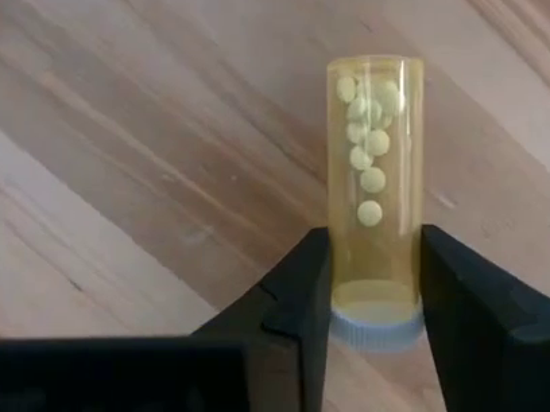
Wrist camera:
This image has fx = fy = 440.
In reality, the yellow bottle is 0.8 inches wide.
In real life, the yellow bottle is about 2.6 inches long.
From the lens, the yellow bottle is about 3.9 inches away.
